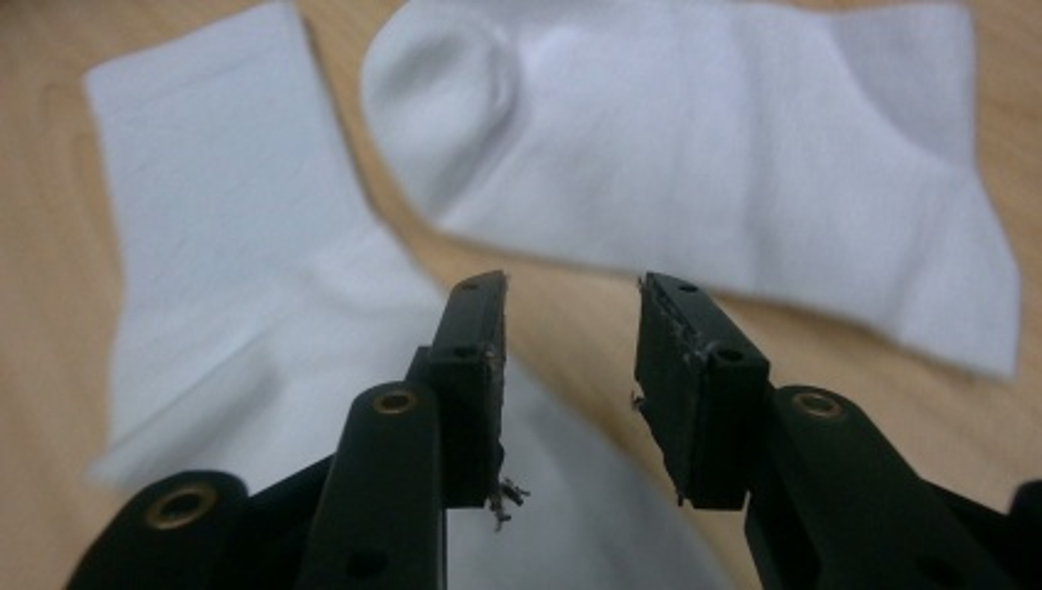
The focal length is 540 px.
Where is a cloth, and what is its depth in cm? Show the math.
Position in the image: (721, 143)
Edges: (400, 185), (980, 190)
Apparent size = sqrt((980 - 400)^2 + (190 - 185)^2) = 580 px
Real size ≈ 14.4 cm
Distance from the camera = focal length * real size / apparent size = 540 * 14.4 / 580 = 13.4 cm
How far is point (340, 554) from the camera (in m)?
0.048
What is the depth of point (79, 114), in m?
0.177
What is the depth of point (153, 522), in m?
0.053
